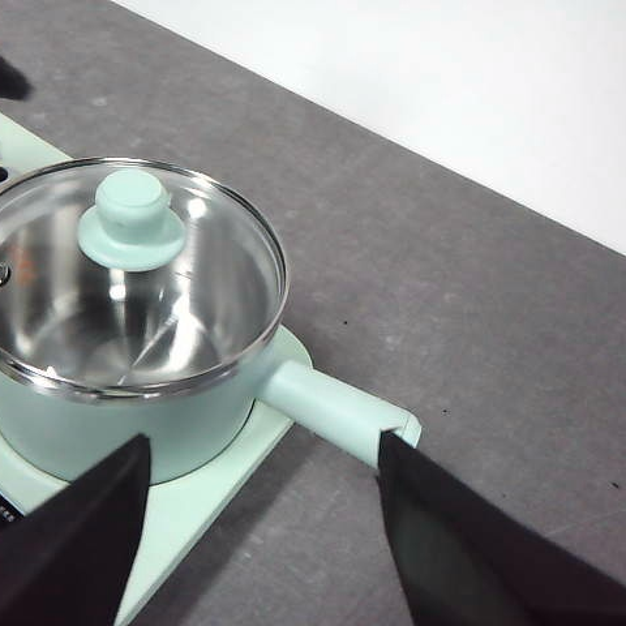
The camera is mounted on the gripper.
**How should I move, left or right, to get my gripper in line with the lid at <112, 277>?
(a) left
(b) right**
a

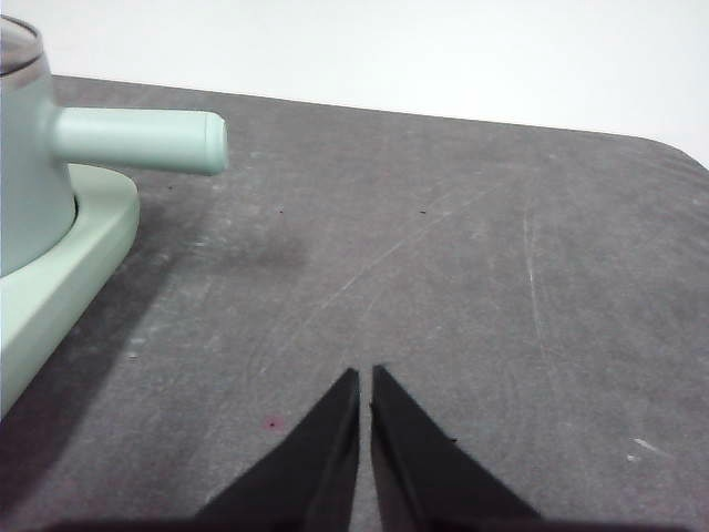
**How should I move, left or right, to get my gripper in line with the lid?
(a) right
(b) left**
b

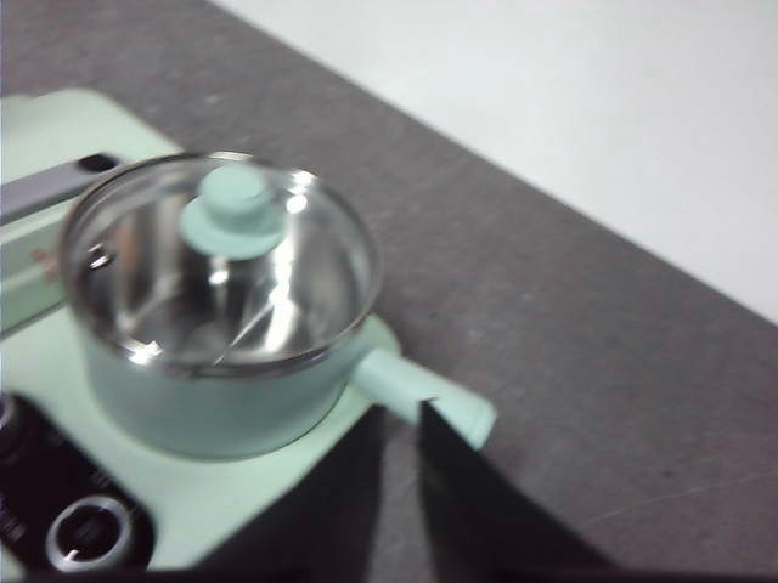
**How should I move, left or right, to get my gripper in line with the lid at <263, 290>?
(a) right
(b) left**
b

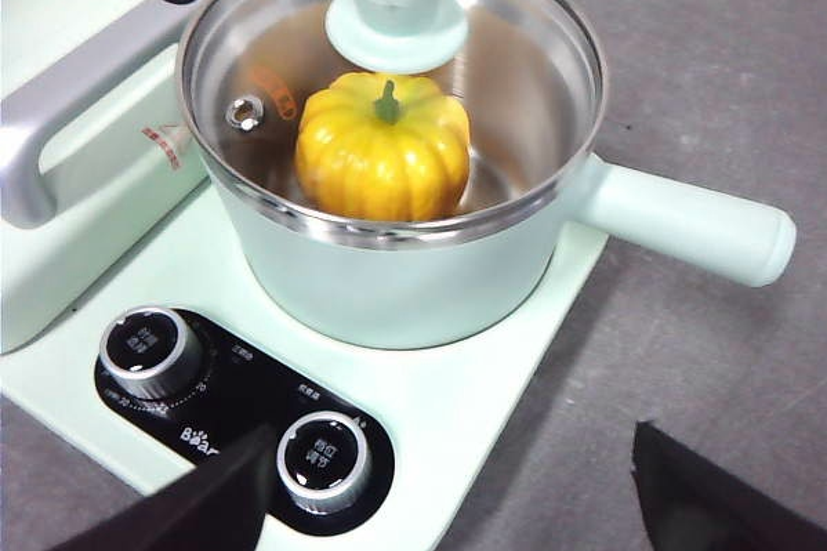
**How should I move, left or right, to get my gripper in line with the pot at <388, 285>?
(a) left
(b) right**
a

